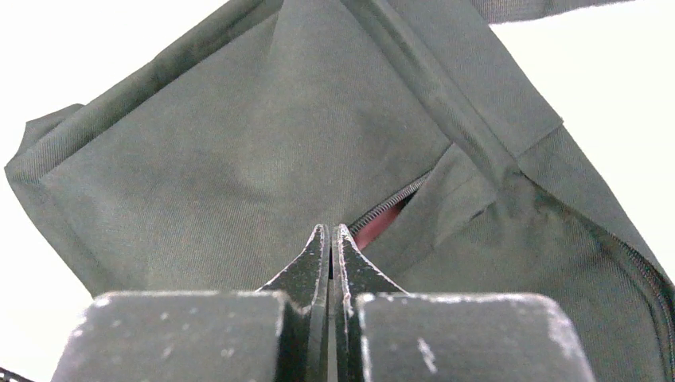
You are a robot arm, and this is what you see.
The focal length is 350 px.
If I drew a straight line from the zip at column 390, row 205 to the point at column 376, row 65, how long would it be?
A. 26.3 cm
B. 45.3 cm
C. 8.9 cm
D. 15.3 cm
C
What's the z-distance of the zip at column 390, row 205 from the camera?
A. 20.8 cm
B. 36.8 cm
A
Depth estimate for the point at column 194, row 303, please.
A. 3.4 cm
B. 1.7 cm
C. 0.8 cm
A
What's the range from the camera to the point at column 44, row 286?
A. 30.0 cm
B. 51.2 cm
A
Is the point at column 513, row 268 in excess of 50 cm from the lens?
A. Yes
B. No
B
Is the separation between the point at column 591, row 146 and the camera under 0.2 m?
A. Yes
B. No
B
